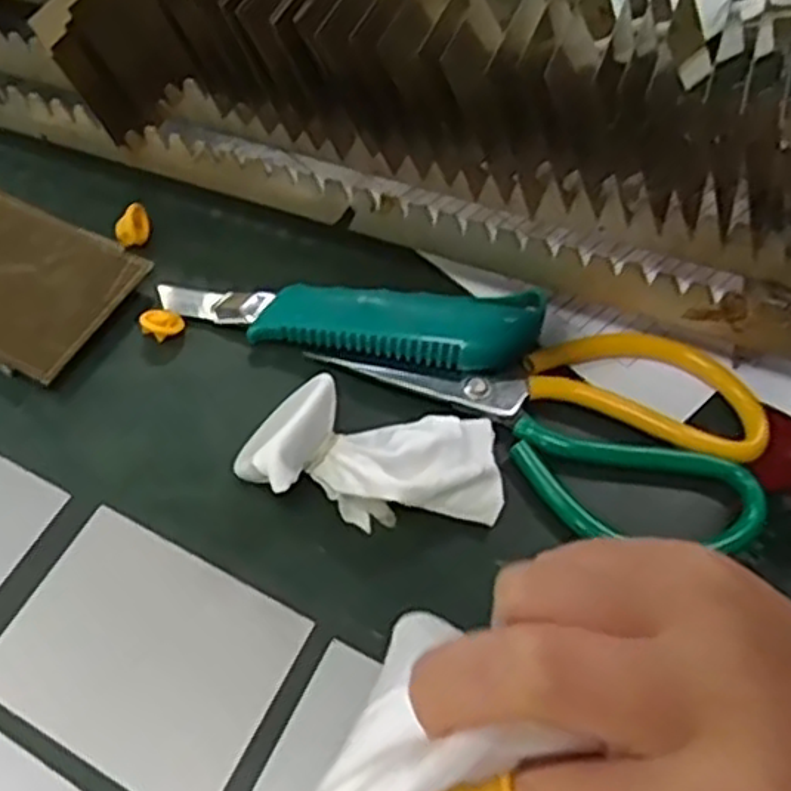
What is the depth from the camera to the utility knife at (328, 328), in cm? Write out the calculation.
Opposite edges: (161, 305), (545, 315)
Physical span across the view ~ 17.7 cm
Span in pixels = sqrt((545 - 161)**2 + (315 - 305)**2) = 384 px
Focal length ~ 880 px
Distance from the camera = focal length * physical span / span in pixels = 880 * 17.7 / 384 = 40.6 cm
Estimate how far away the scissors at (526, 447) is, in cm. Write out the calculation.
Opposite edges: (311, 359), (765, 412)
Physical span across the view ~ 19.4 cm
Span in pixels = sqrt((765 - 311)**2 + (412 - 359)**2) = 457 px
Distance from the camera = focal length * physical span / span in pixels = 880 * 19.4 / 457 = 37.4 cm
